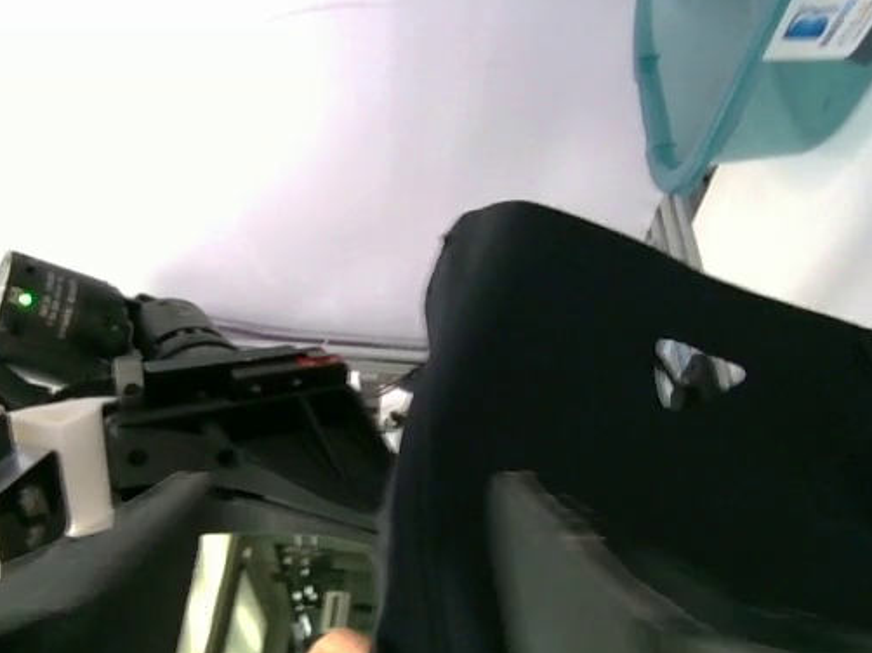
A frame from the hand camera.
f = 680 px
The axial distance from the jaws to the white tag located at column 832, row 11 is 25.3 centimeters.
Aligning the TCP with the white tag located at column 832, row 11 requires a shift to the right.
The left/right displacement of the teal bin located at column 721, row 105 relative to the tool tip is 18.7 centimeters right.
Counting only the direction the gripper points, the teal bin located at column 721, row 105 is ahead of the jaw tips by 25.8 centimeters.
